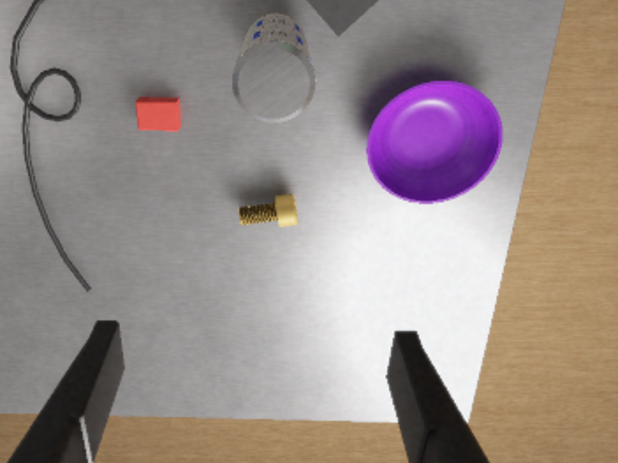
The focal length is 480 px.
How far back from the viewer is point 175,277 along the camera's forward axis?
0.534 metres

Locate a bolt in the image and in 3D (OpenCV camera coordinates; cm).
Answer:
(272,212), at (-3.9, -2.2, 47.0)

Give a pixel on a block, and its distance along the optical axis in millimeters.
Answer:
[157, 113], 416 millimeters

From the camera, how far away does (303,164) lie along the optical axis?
46.8 cm

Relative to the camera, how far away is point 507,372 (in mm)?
1704

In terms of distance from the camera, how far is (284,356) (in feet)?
1.984

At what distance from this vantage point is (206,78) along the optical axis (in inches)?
16.34

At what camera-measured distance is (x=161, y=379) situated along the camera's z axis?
61.8 cm

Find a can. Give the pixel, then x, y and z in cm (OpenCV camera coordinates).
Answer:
(273, 71), at (-2.3, -10.0, 28.6)

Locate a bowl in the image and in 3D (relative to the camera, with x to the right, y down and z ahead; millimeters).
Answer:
(434, 141), at (114, -87, 459)
